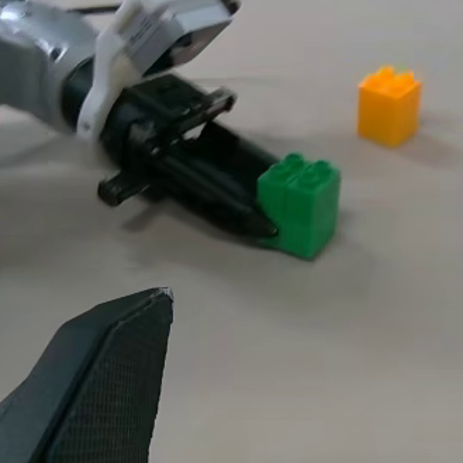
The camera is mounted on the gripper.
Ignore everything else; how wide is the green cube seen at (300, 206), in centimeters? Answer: 4 cm
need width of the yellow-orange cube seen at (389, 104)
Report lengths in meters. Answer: 0.04 m
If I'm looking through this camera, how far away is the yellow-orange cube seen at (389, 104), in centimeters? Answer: 36 cm
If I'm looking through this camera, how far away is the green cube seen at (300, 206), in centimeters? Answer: 27 cm
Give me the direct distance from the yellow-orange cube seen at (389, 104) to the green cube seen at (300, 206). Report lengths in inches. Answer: 5 in
